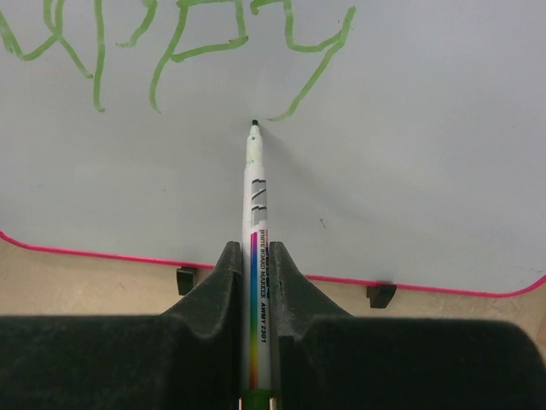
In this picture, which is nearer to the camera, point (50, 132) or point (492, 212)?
point (50, 132)

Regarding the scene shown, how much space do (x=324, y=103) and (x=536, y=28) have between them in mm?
89

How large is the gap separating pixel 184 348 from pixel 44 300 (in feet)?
1.09

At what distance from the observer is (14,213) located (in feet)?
0.82

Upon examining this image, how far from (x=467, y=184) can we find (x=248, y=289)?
0.17 m

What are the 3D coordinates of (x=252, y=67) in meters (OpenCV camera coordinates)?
(-0.010, -0.062, 0.169)

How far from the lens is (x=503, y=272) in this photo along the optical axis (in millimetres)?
277

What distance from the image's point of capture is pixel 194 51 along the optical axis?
164mm

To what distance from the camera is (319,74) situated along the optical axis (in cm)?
17.1

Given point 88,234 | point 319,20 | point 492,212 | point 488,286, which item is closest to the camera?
point 319,20

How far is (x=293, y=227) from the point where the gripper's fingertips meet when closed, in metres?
0.10

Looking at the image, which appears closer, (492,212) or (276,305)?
(276,305)

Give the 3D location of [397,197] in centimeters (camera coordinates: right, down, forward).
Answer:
(7.5, -0.4, 22.6)

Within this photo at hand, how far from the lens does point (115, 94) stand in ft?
0.59

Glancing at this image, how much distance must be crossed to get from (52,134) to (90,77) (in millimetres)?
48

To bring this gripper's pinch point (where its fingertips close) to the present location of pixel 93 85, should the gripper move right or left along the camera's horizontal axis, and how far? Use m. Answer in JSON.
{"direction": "left", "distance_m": 0.081}

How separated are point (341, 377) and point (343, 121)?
0.555 ft

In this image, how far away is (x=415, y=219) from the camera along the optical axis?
0.786ft

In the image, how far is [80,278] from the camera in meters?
0.31

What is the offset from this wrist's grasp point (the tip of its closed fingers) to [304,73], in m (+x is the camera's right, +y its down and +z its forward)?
(0.021, -0.077, 0.021)

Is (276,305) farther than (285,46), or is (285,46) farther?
(285,46)

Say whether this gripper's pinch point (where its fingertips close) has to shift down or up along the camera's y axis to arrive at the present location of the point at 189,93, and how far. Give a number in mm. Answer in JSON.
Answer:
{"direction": "up", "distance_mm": 72}

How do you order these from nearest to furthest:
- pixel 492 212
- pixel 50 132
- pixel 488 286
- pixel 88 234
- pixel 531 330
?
pixel 50 132 → pixel 492 212 → pixel 88 234 → pixel 488 286 → pixel 531 330

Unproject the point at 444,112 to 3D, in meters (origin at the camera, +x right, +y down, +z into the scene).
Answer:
(0.083, -0.045, 0.182)

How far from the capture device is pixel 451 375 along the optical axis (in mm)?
32

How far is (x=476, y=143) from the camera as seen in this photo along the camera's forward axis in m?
0.20

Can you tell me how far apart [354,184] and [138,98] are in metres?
0.13
